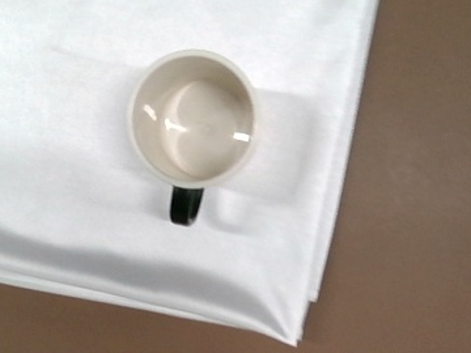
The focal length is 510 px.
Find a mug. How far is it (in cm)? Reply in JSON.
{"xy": [194, 100], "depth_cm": 43.4}
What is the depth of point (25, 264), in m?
0.455
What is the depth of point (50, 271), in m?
0.454
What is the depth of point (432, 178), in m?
0.435
